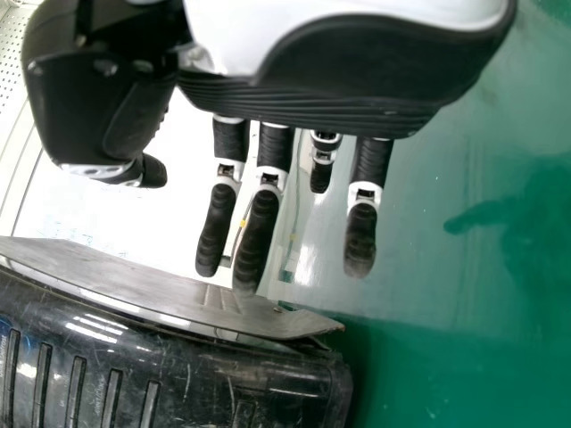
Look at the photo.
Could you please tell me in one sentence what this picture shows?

It shows a black and white robotic hand with its fingers pointing down, above a scuffed black object and a shiny green surface.

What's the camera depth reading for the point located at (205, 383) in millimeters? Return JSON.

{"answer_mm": 136}

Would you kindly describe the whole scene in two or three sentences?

A robotic hand with a white and black casing and dark, ridged fingers reaches down from the top of the view. At the lower left is a scratched, glossy black object with slots and a greyish rim, next to a pale white area. The right side is a glossy green surface with a darker shadow or reflection on it.

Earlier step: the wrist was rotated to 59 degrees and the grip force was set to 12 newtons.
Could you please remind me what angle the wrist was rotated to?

59 degrees

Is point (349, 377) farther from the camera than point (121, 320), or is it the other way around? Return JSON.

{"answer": "point (349, 377)"}

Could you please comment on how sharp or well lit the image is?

Brightly lit, slightly soft, with some glare

